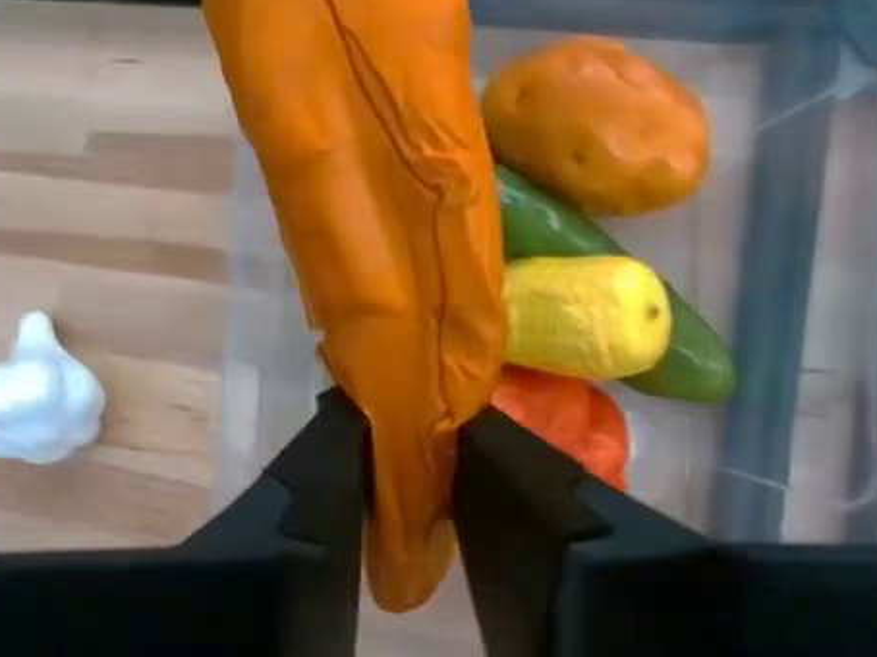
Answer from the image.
Q1. In this wrist-cam shot, is the lemon at (588, 317) on the left or the right side of the fingers?
A1. right

Q2. What two moves in the plane at right angles to the fingers would put the TCP in line with the orange carrot at (366, 196) (cm)? Leave out the unit. Positive means right and up.
A2. (-0.9, 4.0)

Q3. What's the z-distance of the lemon at (588, 317) from the camera (cm)? Leave out the unit.
A3. 20.3

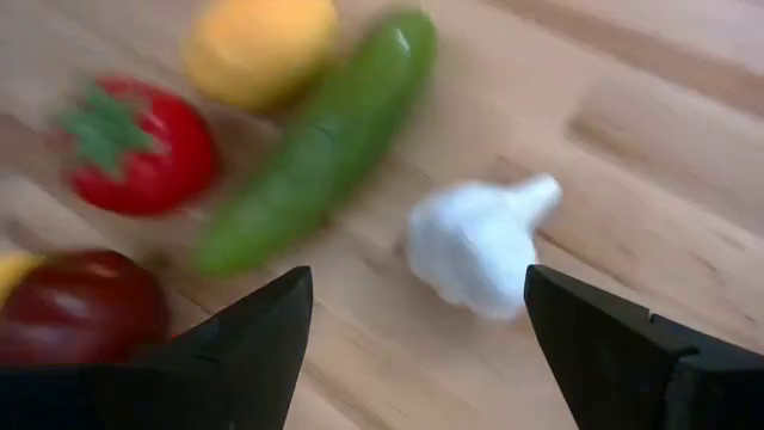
Q4. In this wrist-cam shot, is the cucumber at (316, 136) on the left or the right side of the fingers?
A4. left

Q5. What's the z-distance of the white garlic at (478, 245) from the camera (cm)? Leave out the unit.
A5. 15.1

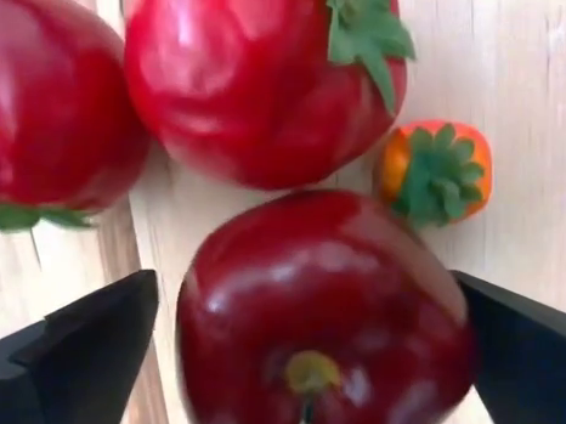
Q6. In this wrist-cam shot, is the green calyx at (437, 170) on the left or the right side of the fingers?
A6. right

Q7. What's the z-distance of the dark red apple at (321, 316) from the camera (cm)? Leave out the unit.
A7. 7.4

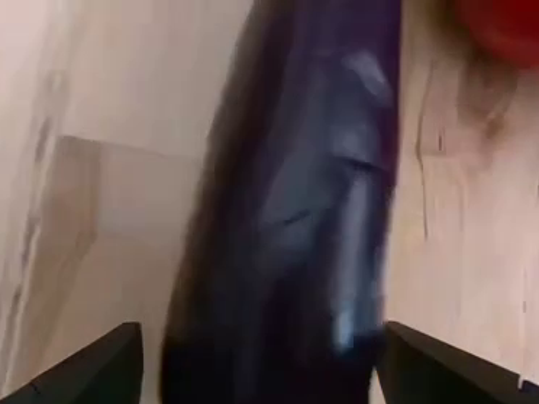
Q8. What's the z-distance of the eggplant at (281, 277) from the camera (cm)? Leave out the unit.
A8. 9.8

